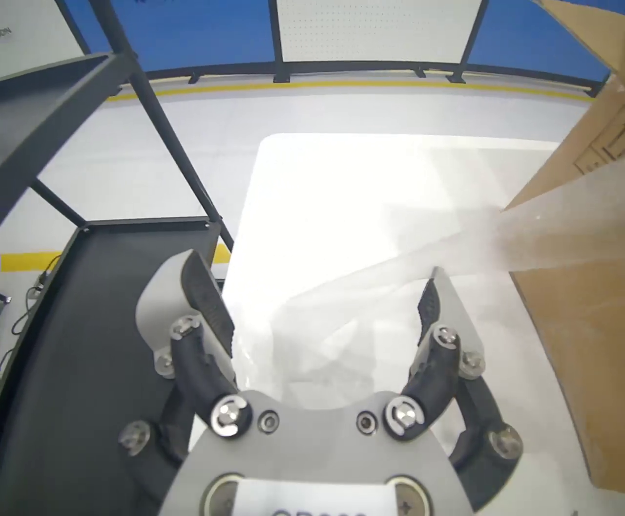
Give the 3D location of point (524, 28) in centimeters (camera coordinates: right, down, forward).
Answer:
(158.3, -177.8, 153.5)

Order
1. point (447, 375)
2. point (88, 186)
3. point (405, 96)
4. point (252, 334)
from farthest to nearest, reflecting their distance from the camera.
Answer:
point (405, 96) → point (88, 186) → point (252, 334) → point (447, 375)

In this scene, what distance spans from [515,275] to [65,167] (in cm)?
214.1

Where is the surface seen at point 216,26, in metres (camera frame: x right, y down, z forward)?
(-0.745, -1.664, 1.562)

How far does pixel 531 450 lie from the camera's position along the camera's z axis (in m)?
0.152

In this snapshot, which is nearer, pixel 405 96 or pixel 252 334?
pixel 252 334

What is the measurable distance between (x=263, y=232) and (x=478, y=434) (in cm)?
23.4

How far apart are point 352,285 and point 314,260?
1.83 inches

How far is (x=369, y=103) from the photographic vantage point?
5.493ft

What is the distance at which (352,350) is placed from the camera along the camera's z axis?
0.637 feet

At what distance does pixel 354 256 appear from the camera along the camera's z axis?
0.241 meters

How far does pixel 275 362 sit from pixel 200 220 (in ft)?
1.602

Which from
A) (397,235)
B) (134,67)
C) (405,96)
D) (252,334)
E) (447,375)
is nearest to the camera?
(447,375)

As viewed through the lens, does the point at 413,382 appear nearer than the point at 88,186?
Yes

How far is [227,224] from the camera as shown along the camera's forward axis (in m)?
1.097

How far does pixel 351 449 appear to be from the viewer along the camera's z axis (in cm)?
5.3

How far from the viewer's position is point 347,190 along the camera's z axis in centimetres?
29.0

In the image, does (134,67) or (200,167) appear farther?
(200,167)

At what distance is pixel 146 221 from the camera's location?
571 mm

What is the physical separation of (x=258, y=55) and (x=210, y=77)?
49.9cm

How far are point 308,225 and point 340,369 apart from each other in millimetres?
149

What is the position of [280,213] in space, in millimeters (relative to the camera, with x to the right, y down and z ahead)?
(-45, -51, 271)

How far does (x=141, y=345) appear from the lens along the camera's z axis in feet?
1.423
